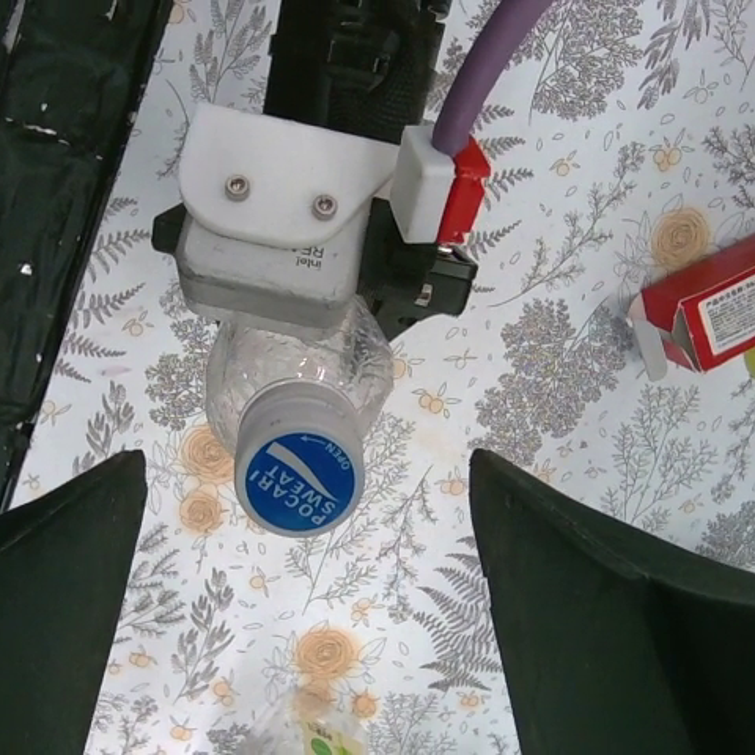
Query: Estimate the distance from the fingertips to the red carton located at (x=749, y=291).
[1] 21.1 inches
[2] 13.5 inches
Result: 2
